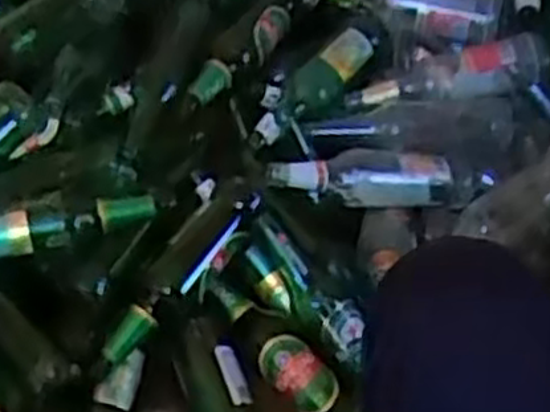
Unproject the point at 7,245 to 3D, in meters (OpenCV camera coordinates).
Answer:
(-0.279, 0.042, 1.032)

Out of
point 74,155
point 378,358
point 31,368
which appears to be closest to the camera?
point 378,358

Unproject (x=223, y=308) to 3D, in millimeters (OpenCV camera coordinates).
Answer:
(-58, 115, 1096)

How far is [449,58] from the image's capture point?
1.251 m

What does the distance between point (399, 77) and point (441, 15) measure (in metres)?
0.106

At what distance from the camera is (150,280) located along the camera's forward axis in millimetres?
1085

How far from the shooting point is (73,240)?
41.17 inches

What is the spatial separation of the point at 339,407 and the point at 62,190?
1.247 ft

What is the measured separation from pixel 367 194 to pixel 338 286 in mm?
117

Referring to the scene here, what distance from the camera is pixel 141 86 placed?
1170 millimetres

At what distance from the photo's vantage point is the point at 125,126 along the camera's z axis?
1.208m

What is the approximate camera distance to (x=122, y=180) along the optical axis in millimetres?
1131

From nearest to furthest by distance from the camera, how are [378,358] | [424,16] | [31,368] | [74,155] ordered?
1. [378,358]
2. [31,368]
3. [74,155]
4. [424,16]

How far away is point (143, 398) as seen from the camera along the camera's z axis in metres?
1.042

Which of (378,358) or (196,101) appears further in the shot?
(196,101)

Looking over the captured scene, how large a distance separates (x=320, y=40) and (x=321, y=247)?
12.09 inches

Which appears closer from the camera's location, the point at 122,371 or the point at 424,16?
the point at 122,371

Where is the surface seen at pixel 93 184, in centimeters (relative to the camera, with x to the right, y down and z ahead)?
(-20.1, -2.3, 109.5)

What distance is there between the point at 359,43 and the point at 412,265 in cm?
63.8

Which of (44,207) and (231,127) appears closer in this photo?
(44,207)

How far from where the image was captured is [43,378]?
1.003 m

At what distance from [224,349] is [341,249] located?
0.628ft

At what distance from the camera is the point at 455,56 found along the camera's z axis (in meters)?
1.259
